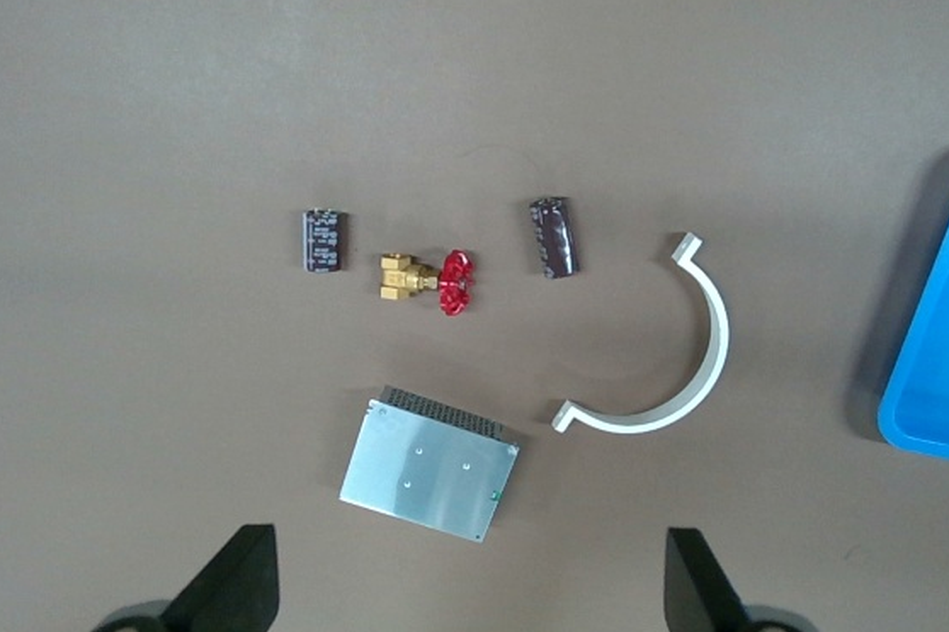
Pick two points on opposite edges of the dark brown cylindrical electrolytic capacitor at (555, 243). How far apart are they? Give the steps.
True size ≈ 6.4 cm
Opposite edges: (546, 197), (562, 277)
Apparent size = √((562 − 546)² + (277 − 197)²) = 82 px
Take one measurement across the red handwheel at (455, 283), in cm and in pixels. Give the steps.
True size ≈ 5.0 cm
Opposite edges: (455, 250), (455, 315)
Apparent size = 315 − 250 = 65 px
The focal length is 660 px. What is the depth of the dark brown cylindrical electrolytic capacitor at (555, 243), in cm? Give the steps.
Distance = focal length × true size / apparent size = 660 × 6.4 / 82 = 51.5 cm
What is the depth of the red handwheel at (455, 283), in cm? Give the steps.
Distance = focal length × true size / apparent size = 660 × 5.0 / 65 = 50.8 cm
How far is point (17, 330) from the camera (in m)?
0.56
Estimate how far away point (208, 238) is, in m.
0.54
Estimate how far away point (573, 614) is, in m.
0.64
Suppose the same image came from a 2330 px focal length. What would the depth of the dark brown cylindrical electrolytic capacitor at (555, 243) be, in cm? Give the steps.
Distance = focal length × true size / apparent size = 2330 × 6.4 / 82 = 181.9 cm
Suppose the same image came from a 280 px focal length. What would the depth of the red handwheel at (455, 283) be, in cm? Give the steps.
Distance = focal length × true size / apparent size = 280 × 5.0 / 65 = 21.5 cm
